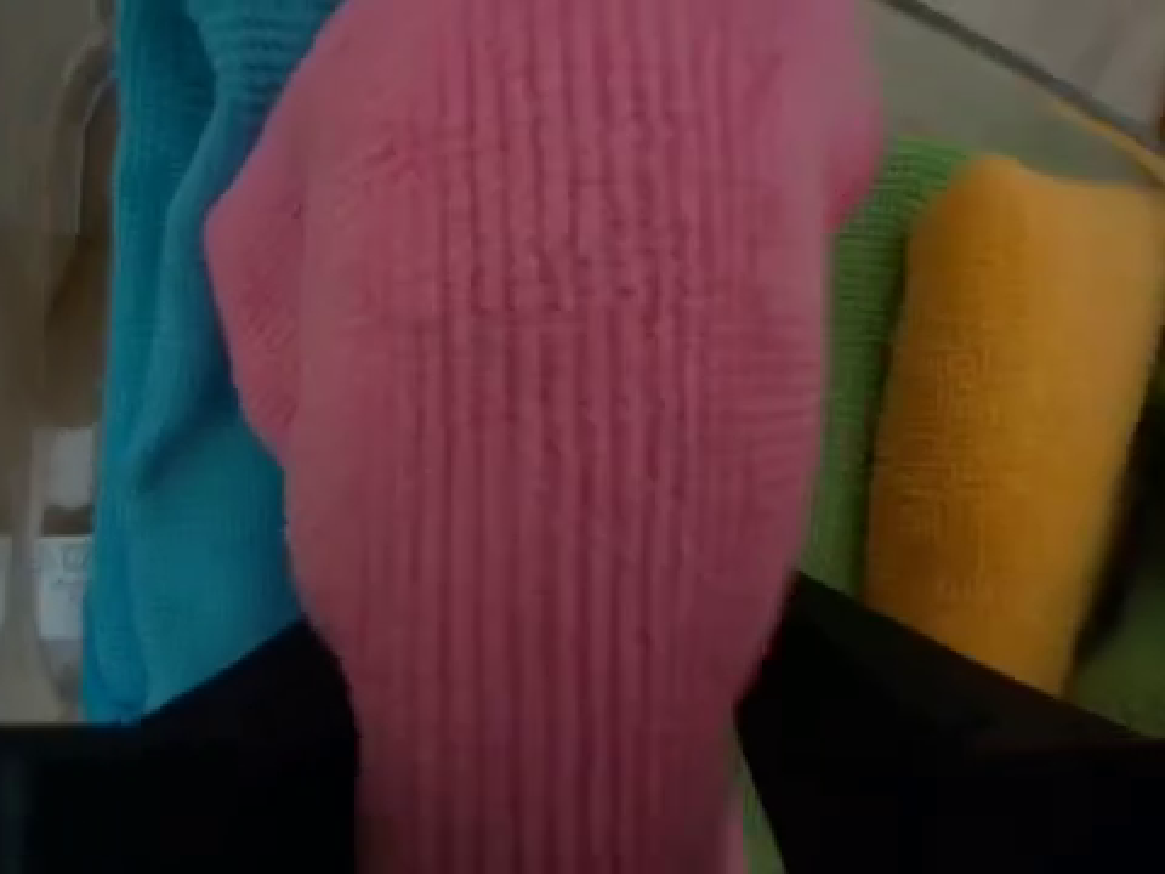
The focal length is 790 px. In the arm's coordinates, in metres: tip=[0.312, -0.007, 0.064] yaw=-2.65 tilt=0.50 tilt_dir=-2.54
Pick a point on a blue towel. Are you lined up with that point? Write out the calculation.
Blue towel: at (185, 365)
Spot straight below the gripper: (401, 444)
Gap right in the image ≈ -0.046 m
Gap up in the image ≈ 0.030 m
Image right, in the arm's axes = (cos(yaw), sin(yaw)) = (cos(-2.65), sin(-2.65)) = (-0.882, -0.472)
Image up, in the arm's axes = (-sin(yaw), cos(yaw)) = (0.472, -0.882)
Move = gap right × image right + gap up × image up = -0.046 × (-0.882, -0.472) + 0.030 × (0.472, -0.882) = (0.055, -0.005) m
Goal = tip + move = (0.312, -0.007) + (0.055, -0.005) = (0.367, -0.012) m
Length of the move = √(0.055² + (-0.005)²) = 0.055 m
Lined up (within 0.02 m)? 0.055 ≥ 0.02, so no
